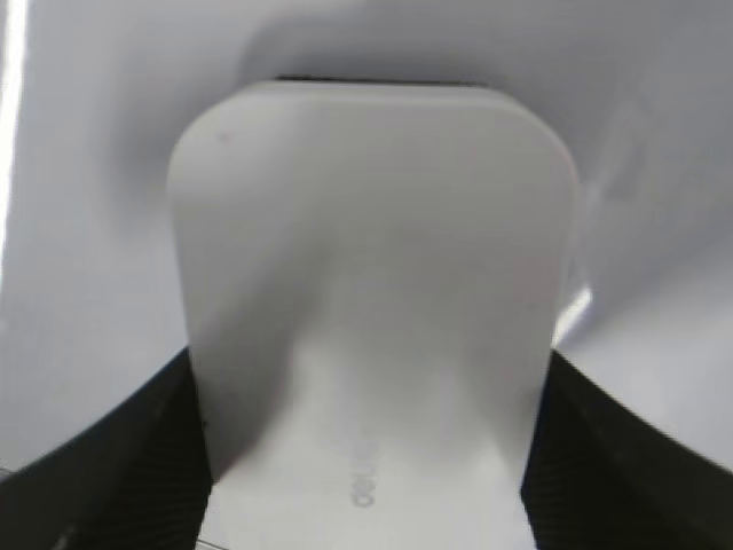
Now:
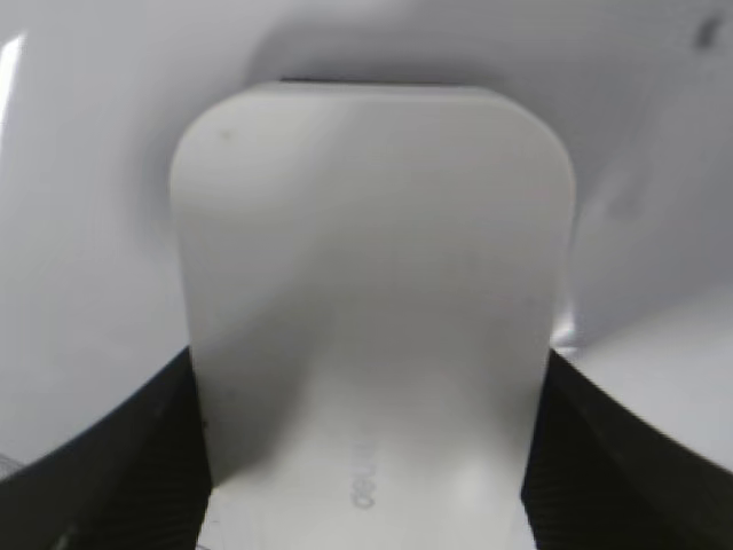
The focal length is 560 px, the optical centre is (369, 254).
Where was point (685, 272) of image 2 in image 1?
[613, 175]
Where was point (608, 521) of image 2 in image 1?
on the gripper
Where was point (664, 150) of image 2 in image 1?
[570, 39]
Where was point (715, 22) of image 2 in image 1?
out of view
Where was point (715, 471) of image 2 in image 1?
on the gripper
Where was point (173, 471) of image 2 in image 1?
on the gripper
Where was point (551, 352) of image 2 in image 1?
on the gripper
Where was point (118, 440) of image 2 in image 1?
on the gripper
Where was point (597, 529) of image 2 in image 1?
on the gripper
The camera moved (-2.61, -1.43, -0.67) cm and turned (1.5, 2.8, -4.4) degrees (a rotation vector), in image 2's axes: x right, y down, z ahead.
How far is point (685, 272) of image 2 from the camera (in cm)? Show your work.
Same point in image 1: (613, 175)
Lens distortion: small
Without the rotation = (613, 175) rotated by (-1.5, -2.8, 4.4) degrees = (585, 209)
Parallax in x = 585 - 685 = -100 px
Pixels from centre = 585 - 369 = 216 px
Depth = (focal length * move right - pixels from centre * move ahead) / parallax = (560 * (-2.61) - 216 * (-0.67)) / (-100) = (-1461.6 - (-144.72)) / (-100) = -1316.88 / (-100) = 13.2 cm
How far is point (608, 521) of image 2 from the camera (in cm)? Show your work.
Same point in image 1: it moves with the camera, so can't triangulate
Estimated depth ≈ 7.3 cm
